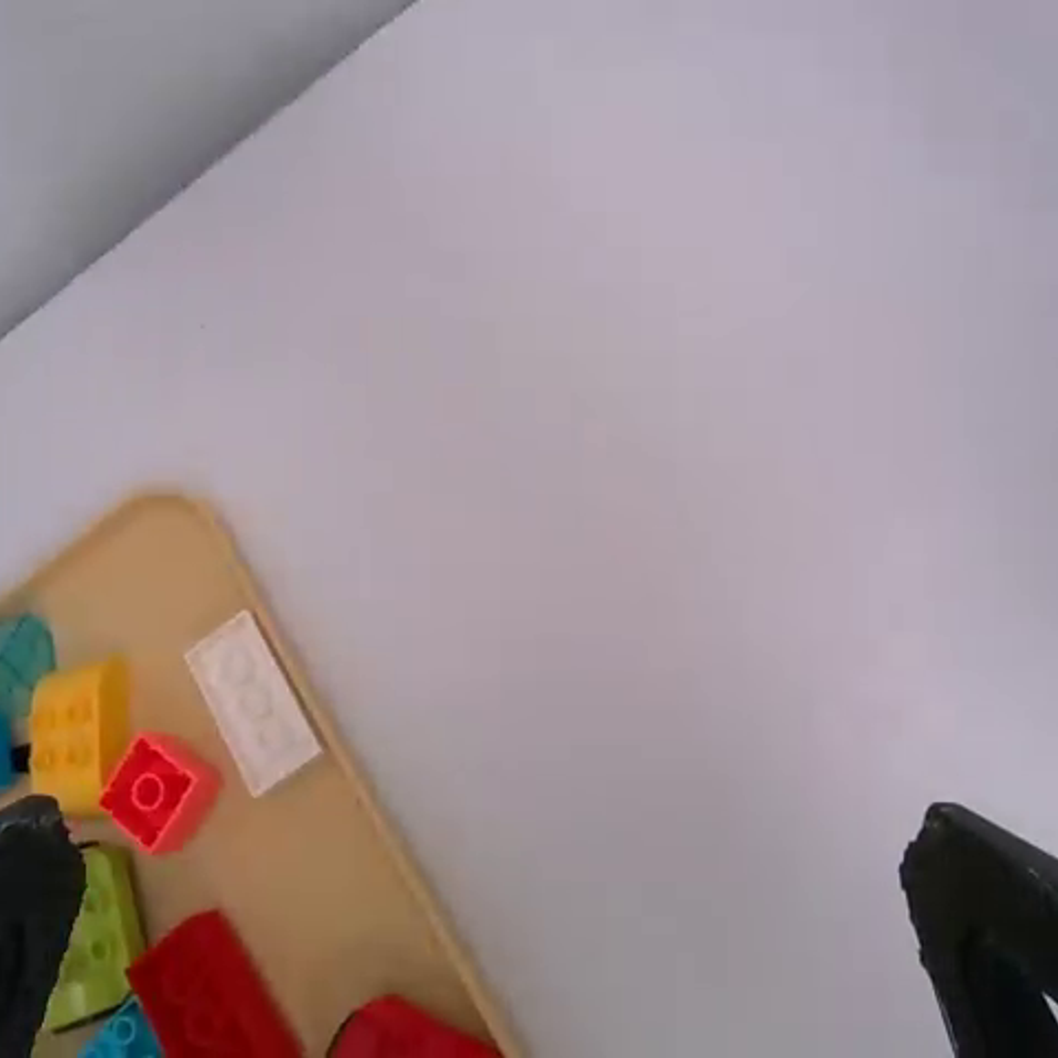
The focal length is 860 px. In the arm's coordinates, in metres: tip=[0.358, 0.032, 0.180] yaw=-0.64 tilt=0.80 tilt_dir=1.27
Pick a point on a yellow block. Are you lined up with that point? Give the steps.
Yellow block: at (80, 732)
Spot straight below the gripper: (694, 805)
Gap right in the image ≈ -0.228 m
Gap up in the image ≈ 0.028 m
Image right, in the arm's axes = (cos(yaw), sin(yaw)) = (cos(-0.64), sin(-0.64)) = (0.802, -0.597)
Image up, in the arm's axes = (-sin(yaw), cos(yaw)) = (0.597, 0.802)
Move = gap right × image right + gap up × image up = -0.228 × (0.802, -0.597) + 0.028 × (0.597, 0.802) = (-0.166, 0.159) m
Target = tip + move = (0.358, 0.032) + (-0.166, 0.159) = (0.192, 0.191) m
Length of the move = √((-0.166)² + 0.159²) = 0.230 m
Lined up (within 0.02 m)? 0.230 ≥ 0.02, so no
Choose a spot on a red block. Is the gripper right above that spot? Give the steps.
Red block: at (208, 1003)
Spot straight below the gripper: (694, 805)
Gap right in the image ≈ -0.165 m
Gap up in the image ≈ -0.064 m
Image right, in the arm's axes = (cos(yaw), sin(yaw)) = (cos(-0.64), sin(-0.64)) = (0.802, -0.597)
Image up, in the arm's axes = (-sin(yaw), cos(yaw)) = (0.597, 0.802)
Move = gap right × image right + gap up × image up = -0.165 × (0.802, -0.597) + (-0.064) × (0.597, 0.802) = (-0.171, 0.047) m
Target = tip + move = (0.358, 0.032) + (-0.171, 0.047) = (0.187, 0.079) m
Length of the move = √((-0.171)² + 0.047²) = 0.177 m
Lined up (within 0.02 m)? 0.177 ≥ 0.02, so no
